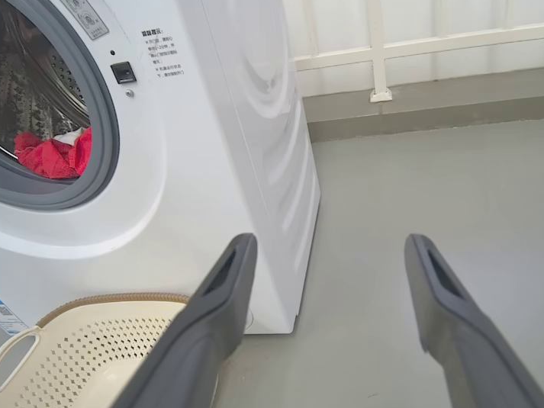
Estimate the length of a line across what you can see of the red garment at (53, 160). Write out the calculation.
True size ≈ 6.1 cm
Endpoints: (52, 139), (55, 178)
Apparent size = √((55 − 52)² + (178 − 139)²) = 39 px
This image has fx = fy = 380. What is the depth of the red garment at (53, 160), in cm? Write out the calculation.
Depth = focal length × true size / apparent size = 380 × 6.1 / 39 = 59.4 cm
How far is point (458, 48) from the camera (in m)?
1.22
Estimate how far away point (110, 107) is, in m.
0.44
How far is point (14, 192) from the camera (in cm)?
53.7
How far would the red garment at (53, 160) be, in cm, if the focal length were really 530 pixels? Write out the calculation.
Depth = focal length × true size / apparent size = 530 × 6.1 / 39 = 82.9 cm
